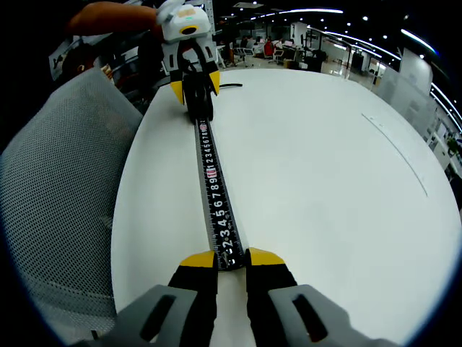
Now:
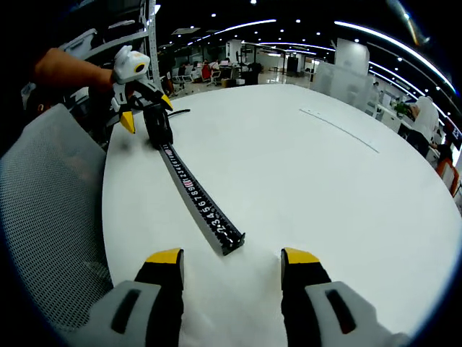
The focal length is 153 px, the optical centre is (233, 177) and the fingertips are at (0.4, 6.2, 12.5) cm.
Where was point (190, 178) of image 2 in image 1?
[216, 165]
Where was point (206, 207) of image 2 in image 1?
[220, 210]
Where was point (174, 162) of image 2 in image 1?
[205, 141]
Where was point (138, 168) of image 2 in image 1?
[168, 140]
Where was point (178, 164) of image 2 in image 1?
[209, 144]
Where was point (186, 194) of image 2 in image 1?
[205, 186]
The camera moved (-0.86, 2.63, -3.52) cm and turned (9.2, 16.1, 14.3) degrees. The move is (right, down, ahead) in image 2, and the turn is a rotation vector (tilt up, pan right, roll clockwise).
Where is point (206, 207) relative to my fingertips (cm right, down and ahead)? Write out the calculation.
Match in image 1: (220, 210)
Lens distortion: small
With the camera's turn undone = (220, 210) rotated by (-9.2, -16.1, -14.3) degrees = (186, 248)
Disparity in y = 248 - 207 = 41 px
Pixels from centre = 248 - 177 = 71 px
Depth = (focal length × move down - pixels from centre × move ahead) / disparity = (153 × 2.63 - 71 × (-3.52)) / 41 = (402.39 - (-249.92)) / 41 = 652.31 / 41 = 15.9 cm
Right of the camera ≈ -3.0 cm
Down from the camera ≈ 3.2 cm
From the fingertips = (right, down, depth) - fingertips = (-3.0, 3.2, 15.9) - (0.4, 6.2, 12.5) = (-3.4, -3.0, 3.4) cm
Between the fingers? no
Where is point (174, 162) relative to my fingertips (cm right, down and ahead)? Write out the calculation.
Match in image 1: (205, 141)
Lens distortion: too large to triangulate
Estimated depth ≈ 22.9 cm
Right of the camera ≈ -9.4 cm
Down from the camera ≈ -2.5 cm
From the fingertips = (right, down, depth) - fingertips = (-9.4, -2.5, 22.9) - (0.4, 6.2, 12.5) = (-9.8, -8.7, 10.4) cm
Between the fingers? no
